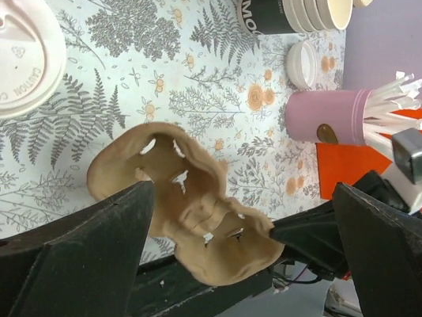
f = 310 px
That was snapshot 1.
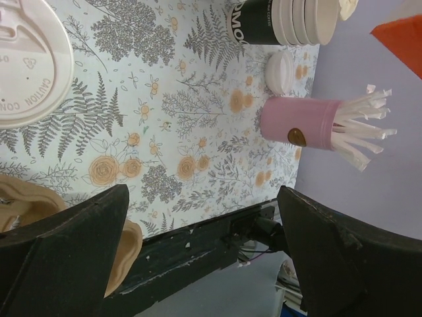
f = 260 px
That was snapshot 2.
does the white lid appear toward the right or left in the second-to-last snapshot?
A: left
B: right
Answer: A
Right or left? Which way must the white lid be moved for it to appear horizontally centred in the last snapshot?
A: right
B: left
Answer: B
